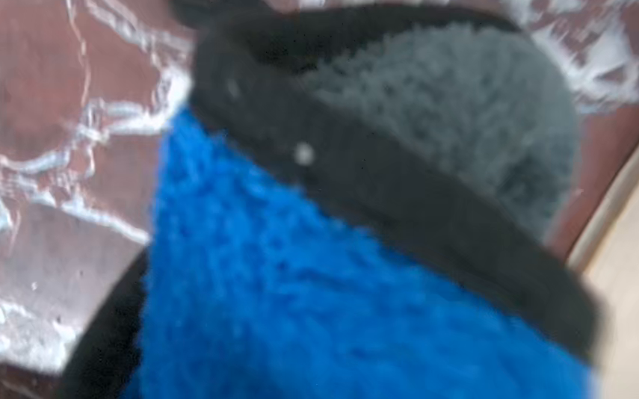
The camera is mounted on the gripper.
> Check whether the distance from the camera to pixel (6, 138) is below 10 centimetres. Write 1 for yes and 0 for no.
0
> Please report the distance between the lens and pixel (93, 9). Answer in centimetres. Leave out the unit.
15.3
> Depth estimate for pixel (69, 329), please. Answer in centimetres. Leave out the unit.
16.9
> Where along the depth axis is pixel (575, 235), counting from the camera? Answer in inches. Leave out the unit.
7.4
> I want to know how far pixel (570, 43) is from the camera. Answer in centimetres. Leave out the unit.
17.5
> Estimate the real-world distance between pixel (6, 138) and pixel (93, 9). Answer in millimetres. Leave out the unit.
47
